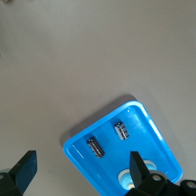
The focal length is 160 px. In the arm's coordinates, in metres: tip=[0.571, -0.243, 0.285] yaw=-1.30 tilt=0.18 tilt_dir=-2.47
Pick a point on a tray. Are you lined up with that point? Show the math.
Tray: at (149, 141)
Where the gripper would land: (81, 95)
Gap right in the image ≈ 0.206 m
Gap up in the image ≈ -0.154 m
Image right, in the arm's axes = (cos(yaw), sin(yaw)) = (cos(-1.30), sin(-1.30)) = (0.267, -0.964)
Image up, in the arm's axes = (-sin(yaw), cos(yaw)) = (0.964, 0.267)
Move = gap right × image right + gap up × image up = 0.206 × (0.267, -0.964) + (-0.154) × (0.964, 0.267) = (-0.093, -0.240) m
Target = tip + move = (0.571, -0.243) + (-0.093, -0.240) = (0.478, -0.483) m
Length of the move = √((-0.093)² + (-0.240)²) = 0.257 m
Lined up (within 0.02 m)? 0.257 ≥ 0.02, so no
